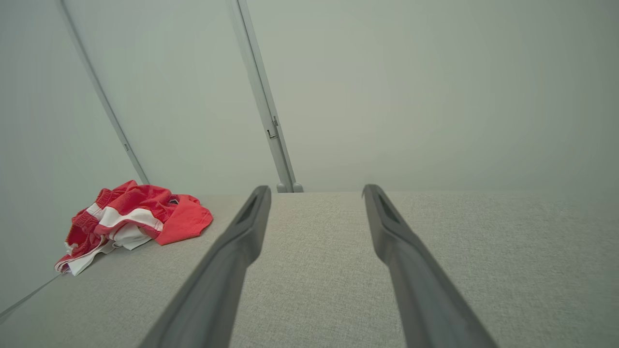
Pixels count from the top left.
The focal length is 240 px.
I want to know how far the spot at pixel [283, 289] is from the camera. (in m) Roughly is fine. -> 0.27 m
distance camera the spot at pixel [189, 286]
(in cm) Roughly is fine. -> 6 cm
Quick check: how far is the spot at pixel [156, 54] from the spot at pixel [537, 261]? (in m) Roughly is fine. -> 1.15 m
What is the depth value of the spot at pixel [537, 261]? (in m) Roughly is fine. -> 0.23 m
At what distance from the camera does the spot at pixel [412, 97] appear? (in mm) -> 585 mm
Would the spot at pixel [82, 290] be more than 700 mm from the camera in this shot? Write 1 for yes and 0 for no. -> 0
